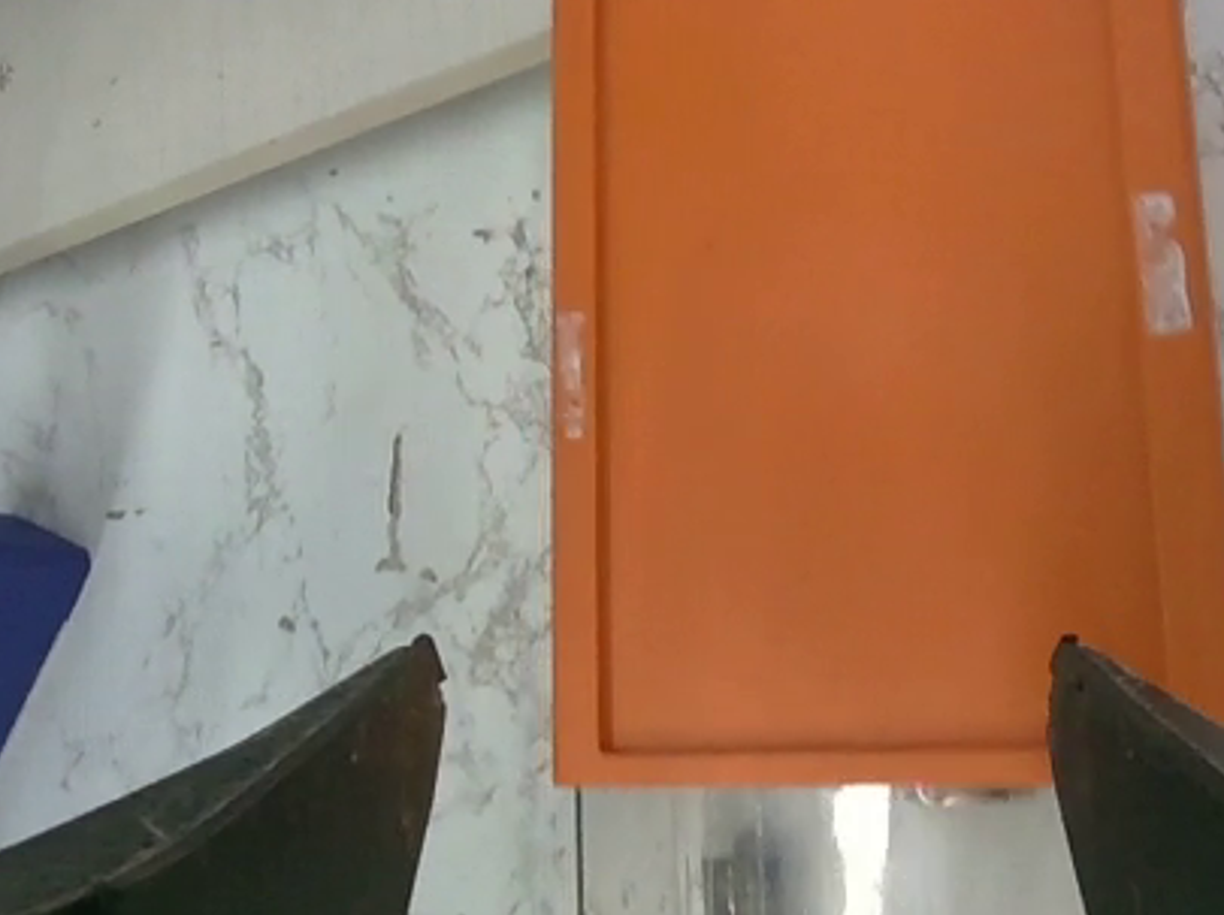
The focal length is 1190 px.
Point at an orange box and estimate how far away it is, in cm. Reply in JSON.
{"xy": [893, 421], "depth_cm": 27.6}
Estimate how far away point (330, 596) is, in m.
0.519
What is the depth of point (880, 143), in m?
0.287
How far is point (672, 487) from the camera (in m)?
0.295
